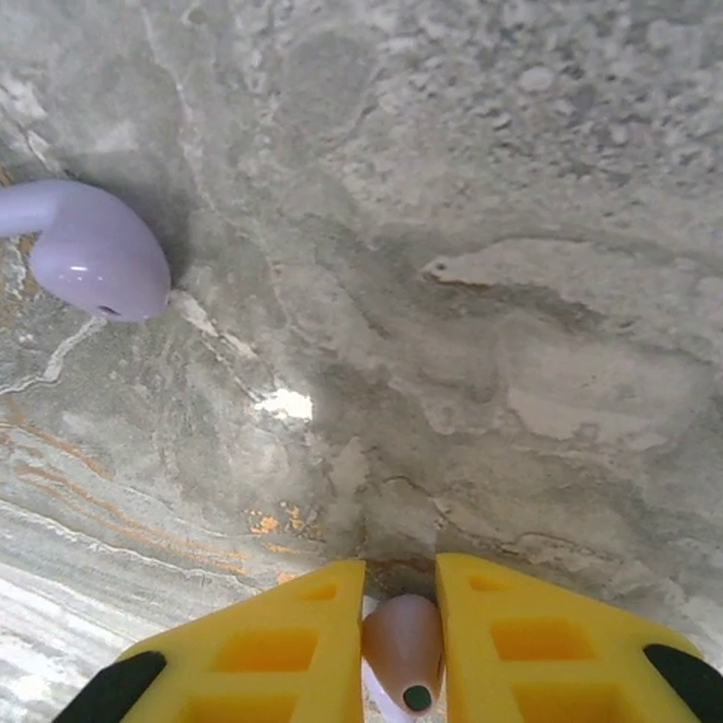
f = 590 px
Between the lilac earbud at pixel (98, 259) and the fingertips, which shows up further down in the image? The fingertips
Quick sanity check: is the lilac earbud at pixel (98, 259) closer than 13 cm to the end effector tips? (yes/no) Yes
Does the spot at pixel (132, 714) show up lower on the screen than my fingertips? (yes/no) Yes
